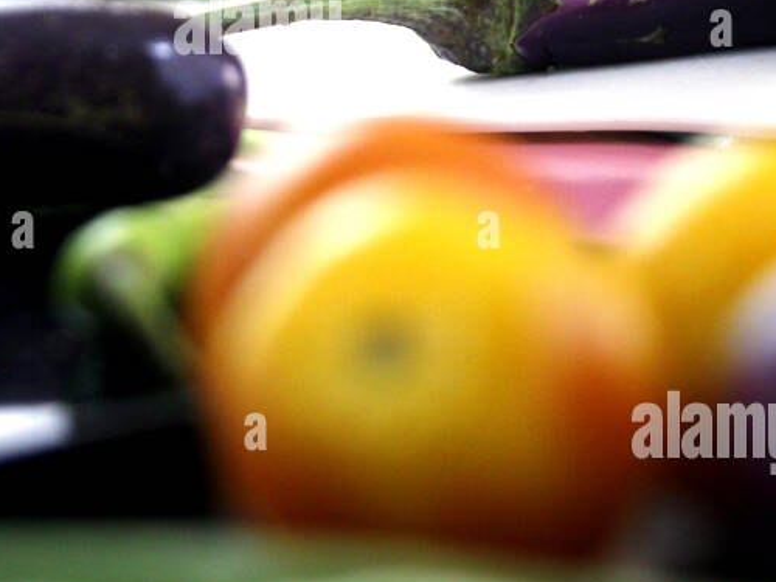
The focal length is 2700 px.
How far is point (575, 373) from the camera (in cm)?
40.9
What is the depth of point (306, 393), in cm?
41.2
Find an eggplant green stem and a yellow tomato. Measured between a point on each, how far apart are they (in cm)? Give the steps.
Eggplant green stem: pixel (426, 11), depth ≈ 77.2 cm
Yellow tomato: pixel (427, 370), depth ≈ 41.0 cm
Gap across the image ≈ 7.0 cm
Depth gap = 77.2 - 41.0 = 36.2 cm
Total distance = √(gap across the image² + depth gap²) = √(7.0² + 36.2²) = 36.9 cm
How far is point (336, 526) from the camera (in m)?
0.417
